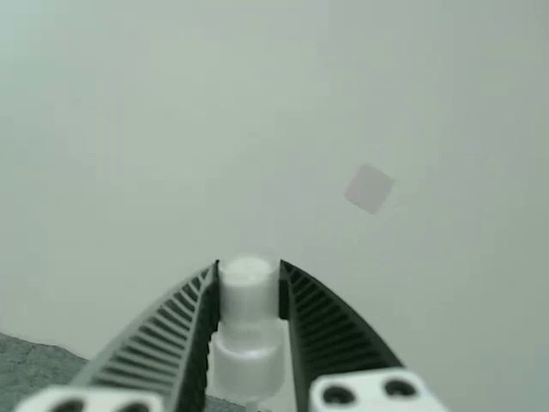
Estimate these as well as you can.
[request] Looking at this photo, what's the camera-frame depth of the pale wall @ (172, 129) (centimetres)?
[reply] Depth: 48.2 centimetres.
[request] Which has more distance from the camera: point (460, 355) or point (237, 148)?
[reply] Point (460, 355) is further.
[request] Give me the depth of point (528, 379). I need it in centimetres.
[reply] Close to 60.8 centimetres.
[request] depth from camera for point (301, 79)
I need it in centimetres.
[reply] Approximately 49.2 centimetres.
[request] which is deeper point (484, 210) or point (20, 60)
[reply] Looks like point (484, 210).
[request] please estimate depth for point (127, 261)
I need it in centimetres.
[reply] Depth: 49.9 centimetres.
